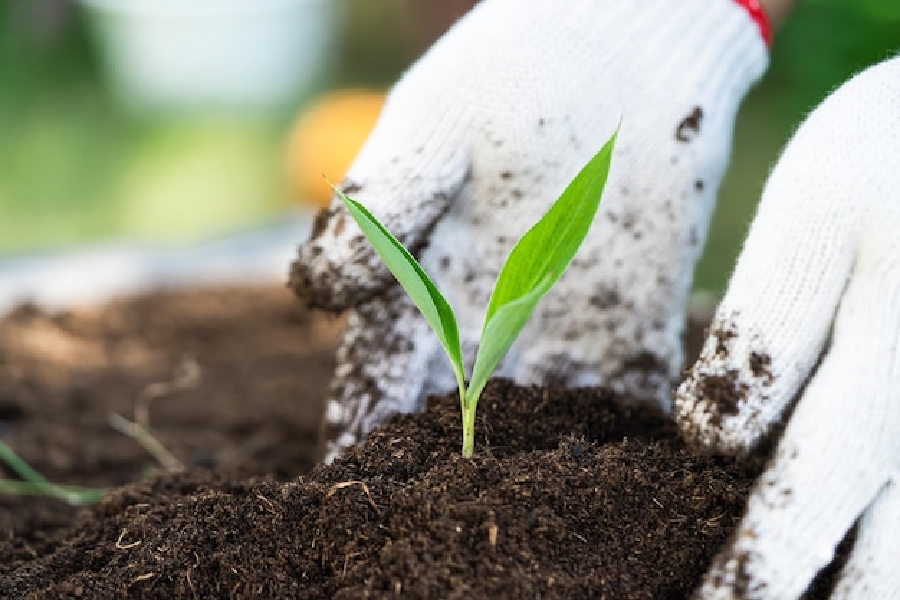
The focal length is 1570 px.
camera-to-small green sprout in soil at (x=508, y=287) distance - 45.2 centimetres
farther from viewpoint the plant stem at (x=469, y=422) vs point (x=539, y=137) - Point (x=539, y=137)
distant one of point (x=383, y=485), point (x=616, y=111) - Point (x=616, y=111)
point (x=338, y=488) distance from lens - 45.0 centimetres
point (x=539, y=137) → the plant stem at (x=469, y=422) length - 12.8 centimetres
